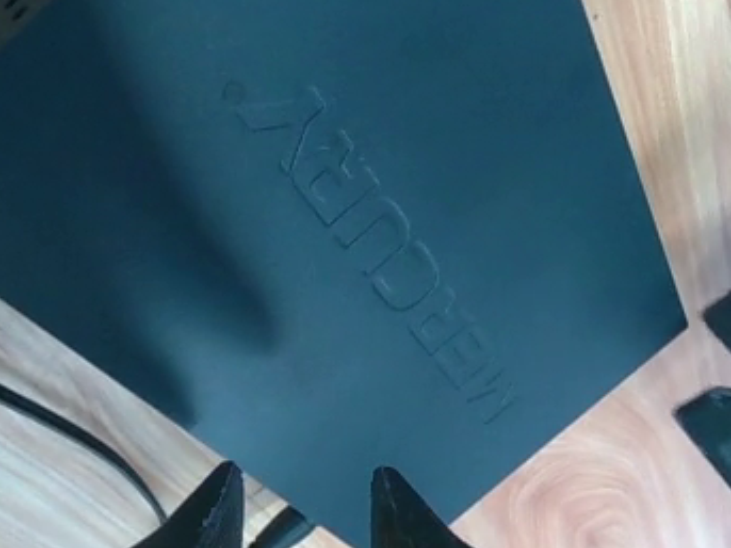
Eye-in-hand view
The approach depth from the fingertips to the black plug near (271, 536) is about 1.7 centimetres.
To line the gripper up with the black plug near (271, 536), it needs to move 0.8 centimetres to the left.
